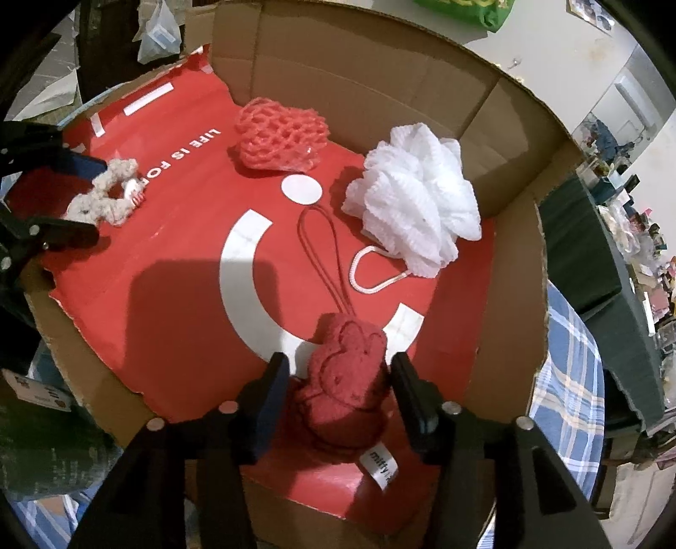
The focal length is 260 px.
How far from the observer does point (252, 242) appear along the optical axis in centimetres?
15.5

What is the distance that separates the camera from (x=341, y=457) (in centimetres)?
9.7

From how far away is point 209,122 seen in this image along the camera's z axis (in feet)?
0.651

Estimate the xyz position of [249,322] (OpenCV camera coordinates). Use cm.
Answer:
(-4.8, 1.6, 13.5)

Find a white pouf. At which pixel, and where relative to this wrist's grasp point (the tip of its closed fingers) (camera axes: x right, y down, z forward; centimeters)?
(416, 198), offset (4.5, -9.2, 1.1)

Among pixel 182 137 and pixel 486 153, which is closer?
pixel 486 153

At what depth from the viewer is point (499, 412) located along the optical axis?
0.089 metres

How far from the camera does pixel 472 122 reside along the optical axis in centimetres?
14.5

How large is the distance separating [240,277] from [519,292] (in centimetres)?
16.1

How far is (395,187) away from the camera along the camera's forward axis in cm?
14.1

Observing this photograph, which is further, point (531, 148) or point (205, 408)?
point (531, 148)

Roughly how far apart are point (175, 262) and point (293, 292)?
0.076 metres

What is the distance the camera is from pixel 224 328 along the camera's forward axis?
5.09 inches

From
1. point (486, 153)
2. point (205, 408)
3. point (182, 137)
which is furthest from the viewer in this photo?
point (182, 137)

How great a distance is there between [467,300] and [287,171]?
0.167 m

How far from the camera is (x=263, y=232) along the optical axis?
16.0cm

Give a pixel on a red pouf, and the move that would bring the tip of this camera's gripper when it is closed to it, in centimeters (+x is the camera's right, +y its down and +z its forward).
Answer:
[278,135], offset (-4.1, -14.2, 1.8)

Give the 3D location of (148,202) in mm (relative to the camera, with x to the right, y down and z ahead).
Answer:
(-141, -67, 146)

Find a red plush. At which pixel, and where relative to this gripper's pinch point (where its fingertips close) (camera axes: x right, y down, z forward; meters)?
[344, 384], offset (0.002, 0.002, -0.024)

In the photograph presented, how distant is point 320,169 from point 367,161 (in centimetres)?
6.4
